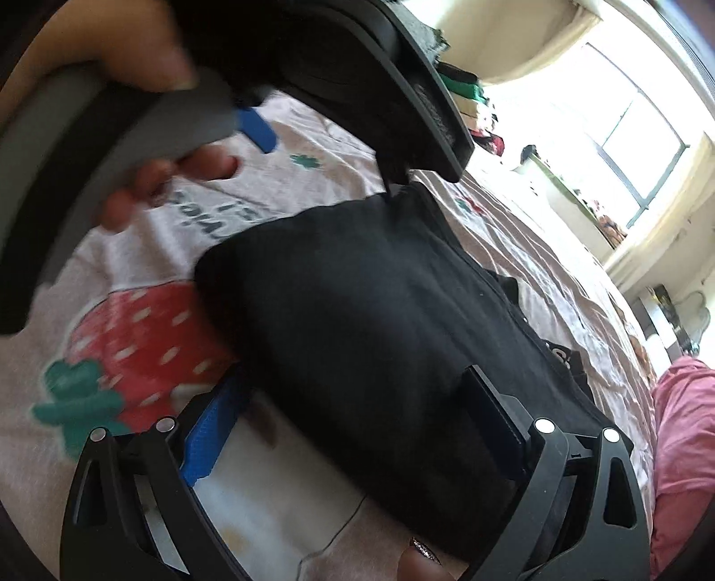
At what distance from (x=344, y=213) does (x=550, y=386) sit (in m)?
0.215

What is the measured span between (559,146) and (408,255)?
3361mm

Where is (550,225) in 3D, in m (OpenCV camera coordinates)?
(0.737, -0.257, 0.821)

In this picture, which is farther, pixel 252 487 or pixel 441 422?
pixel 441 422

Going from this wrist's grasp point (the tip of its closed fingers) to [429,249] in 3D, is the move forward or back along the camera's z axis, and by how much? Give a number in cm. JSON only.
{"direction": "forward", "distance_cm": 7.3}

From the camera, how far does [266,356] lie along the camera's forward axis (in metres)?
0.098

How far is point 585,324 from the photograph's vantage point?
0.357m

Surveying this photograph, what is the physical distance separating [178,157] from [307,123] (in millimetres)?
351

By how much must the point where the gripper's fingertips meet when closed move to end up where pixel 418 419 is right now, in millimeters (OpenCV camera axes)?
(25, 16, -26)

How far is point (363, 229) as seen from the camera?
0.574ft

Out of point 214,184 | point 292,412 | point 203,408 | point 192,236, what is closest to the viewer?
point 203,408

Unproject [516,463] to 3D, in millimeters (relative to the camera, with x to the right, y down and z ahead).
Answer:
(52, 55, 65)

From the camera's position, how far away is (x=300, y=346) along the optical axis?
0.336ft

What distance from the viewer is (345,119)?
0.093m

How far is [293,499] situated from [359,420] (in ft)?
0.136

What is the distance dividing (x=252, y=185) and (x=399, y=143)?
0.152 meters

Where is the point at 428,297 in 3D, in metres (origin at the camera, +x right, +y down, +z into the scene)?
(0.043, 0.003, 0.159)

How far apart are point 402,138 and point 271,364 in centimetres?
9.8

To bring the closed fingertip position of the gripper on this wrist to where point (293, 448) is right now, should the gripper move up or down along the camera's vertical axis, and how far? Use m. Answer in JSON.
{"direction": "down", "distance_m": 0.024}

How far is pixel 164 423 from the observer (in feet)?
0.204

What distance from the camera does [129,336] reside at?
85 mm

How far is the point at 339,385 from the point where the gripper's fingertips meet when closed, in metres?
0.030

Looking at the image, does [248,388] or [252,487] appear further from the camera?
[248,388]

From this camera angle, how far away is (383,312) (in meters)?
0.129

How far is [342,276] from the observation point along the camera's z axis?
0.132 metres

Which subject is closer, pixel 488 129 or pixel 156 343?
pixel 156 343

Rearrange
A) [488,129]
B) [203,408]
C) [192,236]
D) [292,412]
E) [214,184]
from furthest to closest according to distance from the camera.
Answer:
[488,129], [214,184], [192,236], [292,412], [203,408]
